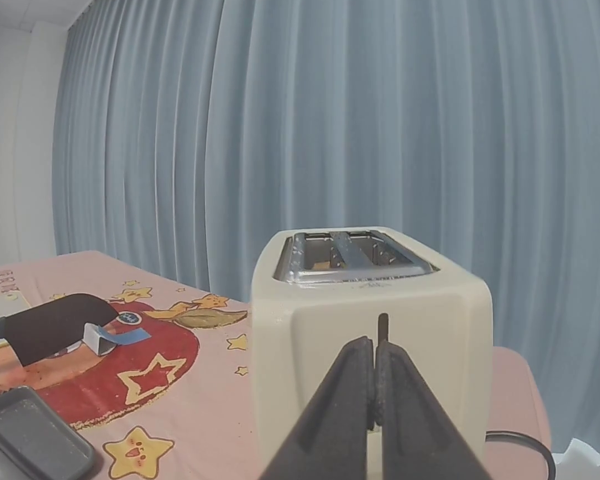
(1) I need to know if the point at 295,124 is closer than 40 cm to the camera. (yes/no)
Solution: no
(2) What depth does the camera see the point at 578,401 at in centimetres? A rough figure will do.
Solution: 61 cm
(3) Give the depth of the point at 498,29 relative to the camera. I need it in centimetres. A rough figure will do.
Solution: 55 cm
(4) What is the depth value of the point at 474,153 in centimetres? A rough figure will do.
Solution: 66 cm
